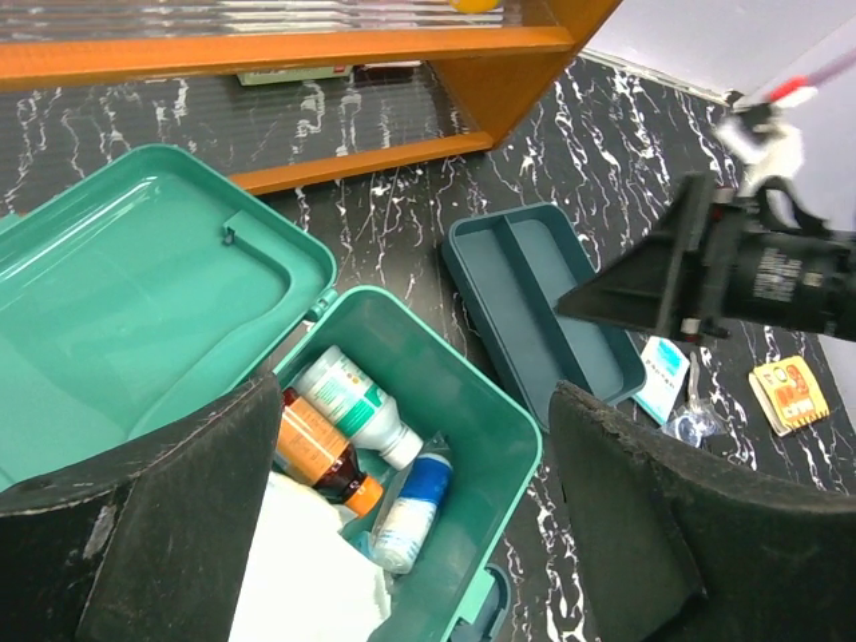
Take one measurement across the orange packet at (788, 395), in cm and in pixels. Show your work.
Actual size ≈ 8.3 cm
Opposite edges: (772, 361), (804, 426)
Size in the image = sqrt((804 - 772)^2 + (426 - 361)^2) = 72 px
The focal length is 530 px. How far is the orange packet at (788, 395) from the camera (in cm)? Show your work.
Depth = focal length * actual size / size in the image = 530 * 8.3 / 72 = 61.1 cm
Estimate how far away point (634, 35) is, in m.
0.75
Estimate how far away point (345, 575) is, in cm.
27.8
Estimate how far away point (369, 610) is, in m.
0.29
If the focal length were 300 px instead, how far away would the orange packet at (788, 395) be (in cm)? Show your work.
Depth = focal length * actual size / size in the image = 300 * 8.3 / 72 = 34.6 cm
